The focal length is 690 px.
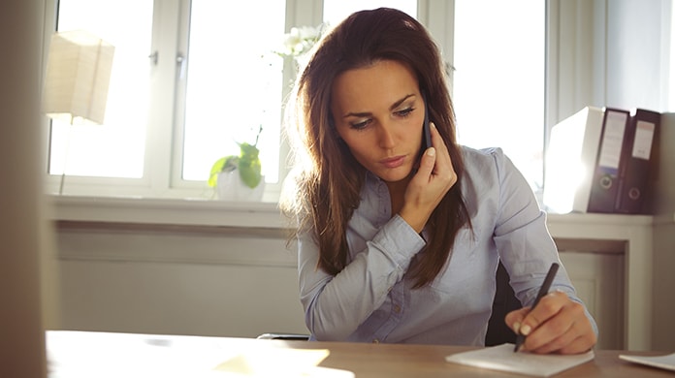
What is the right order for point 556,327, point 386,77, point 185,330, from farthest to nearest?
point 185,330 > point 386,77 > point 556,327

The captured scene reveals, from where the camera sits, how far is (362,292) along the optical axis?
122 centimetres

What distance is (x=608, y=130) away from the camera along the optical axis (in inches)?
76.2

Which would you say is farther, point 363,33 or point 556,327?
point 363,33

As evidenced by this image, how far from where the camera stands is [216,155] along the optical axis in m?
2.46

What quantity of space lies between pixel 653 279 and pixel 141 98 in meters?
1.79

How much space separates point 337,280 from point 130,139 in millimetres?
1479

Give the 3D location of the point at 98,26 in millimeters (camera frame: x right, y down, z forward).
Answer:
(-861, -585, 2475)

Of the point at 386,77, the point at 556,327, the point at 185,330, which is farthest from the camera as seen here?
the point at 185,330

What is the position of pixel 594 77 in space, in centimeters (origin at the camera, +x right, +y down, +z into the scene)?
(91, -39, 242)

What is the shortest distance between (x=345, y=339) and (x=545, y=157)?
1461 millimetres

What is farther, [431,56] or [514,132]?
[514,132]

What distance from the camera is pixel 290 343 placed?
3.06 ft

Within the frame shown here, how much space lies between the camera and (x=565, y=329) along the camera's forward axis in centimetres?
87

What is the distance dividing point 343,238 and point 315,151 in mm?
195

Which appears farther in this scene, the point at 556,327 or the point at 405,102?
the point at 405,102

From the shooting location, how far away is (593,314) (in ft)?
7.14

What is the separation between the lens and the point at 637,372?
0.76 meters

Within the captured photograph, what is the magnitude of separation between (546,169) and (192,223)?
3.86ft

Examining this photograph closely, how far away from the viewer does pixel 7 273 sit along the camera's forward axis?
21 cm

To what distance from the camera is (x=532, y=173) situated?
98.3 inches

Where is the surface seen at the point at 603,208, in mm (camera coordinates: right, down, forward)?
(770, 58, 1988)

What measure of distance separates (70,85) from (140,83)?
46 cm
